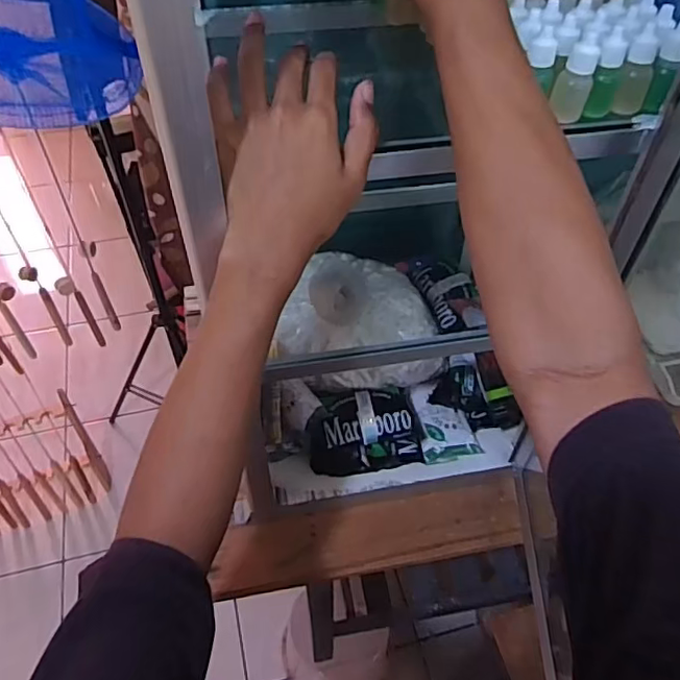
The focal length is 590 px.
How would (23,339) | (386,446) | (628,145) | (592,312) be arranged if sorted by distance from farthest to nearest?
(23,339)
(386,446)
(628,145)
(592,312)

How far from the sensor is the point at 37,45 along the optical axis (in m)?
0.557

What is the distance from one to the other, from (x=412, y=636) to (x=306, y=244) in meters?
1.239

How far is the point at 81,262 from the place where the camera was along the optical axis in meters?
1.143

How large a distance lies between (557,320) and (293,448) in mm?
444

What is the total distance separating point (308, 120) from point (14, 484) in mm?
1386

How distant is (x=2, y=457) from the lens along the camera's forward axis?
4.477 feet

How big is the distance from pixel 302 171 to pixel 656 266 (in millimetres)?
682

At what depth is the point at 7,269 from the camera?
3.577ft

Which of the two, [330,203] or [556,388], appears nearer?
[556,388]

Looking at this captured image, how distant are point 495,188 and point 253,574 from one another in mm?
530

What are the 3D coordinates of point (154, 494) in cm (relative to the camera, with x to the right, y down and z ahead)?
(-11.9, 9.9, 37.9)

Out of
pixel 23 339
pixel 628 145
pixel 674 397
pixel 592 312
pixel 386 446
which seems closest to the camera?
pixel 592 312

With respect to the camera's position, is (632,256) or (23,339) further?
(23,339)

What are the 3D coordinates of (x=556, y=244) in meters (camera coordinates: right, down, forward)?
(0.109, -0.048, 0.297)

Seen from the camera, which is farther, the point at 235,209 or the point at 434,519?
the point at 434,519

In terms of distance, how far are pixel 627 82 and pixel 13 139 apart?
3.044 feet

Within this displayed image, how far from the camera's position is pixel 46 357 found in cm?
130.2

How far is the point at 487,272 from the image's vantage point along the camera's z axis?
0.328 meters

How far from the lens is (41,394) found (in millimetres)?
1319

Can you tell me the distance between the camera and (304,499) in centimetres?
68.3

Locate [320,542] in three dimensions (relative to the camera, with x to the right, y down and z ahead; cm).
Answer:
(-2.2, 23.5, 68.5)

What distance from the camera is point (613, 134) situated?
0.418 metres
